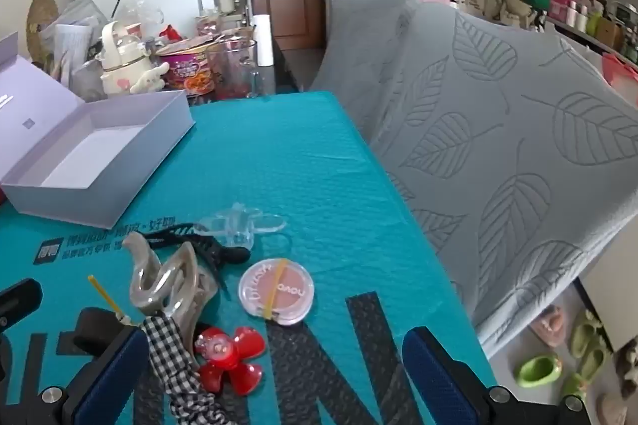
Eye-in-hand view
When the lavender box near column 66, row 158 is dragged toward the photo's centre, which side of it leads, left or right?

right

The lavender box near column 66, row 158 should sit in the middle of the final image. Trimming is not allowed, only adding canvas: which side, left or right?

left

